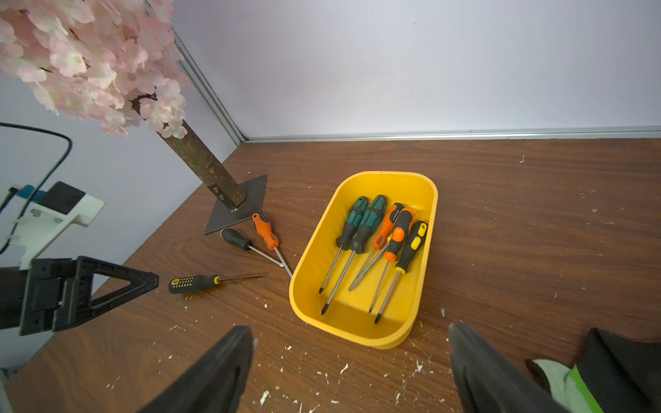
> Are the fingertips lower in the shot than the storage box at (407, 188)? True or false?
True.
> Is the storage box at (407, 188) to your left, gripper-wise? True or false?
False.
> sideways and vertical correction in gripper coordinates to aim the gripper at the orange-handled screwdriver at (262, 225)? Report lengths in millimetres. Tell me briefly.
It's 170mm to the left and 155mm down.
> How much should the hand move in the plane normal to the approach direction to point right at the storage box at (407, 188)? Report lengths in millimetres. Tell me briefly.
Move 101mm to the right and 56mm down.
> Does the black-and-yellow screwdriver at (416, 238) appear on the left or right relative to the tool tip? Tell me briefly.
Right, no doubt.
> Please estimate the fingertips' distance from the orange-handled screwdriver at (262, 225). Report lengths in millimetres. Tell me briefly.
About 416mm straight-line.
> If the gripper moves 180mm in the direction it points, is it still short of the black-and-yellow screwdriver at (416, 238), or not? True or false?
True.
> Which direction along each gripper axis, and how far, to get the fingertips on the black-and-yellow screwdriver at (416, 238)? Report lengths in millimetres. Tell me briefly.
Move 104mm to the right, 104mm down and 228mm forward.
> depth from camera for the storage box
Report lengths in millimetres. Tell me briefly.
384mm or so.
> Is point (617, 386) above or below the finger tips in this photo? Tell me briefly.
In the photo, point (617, 386) is below the finger tips.
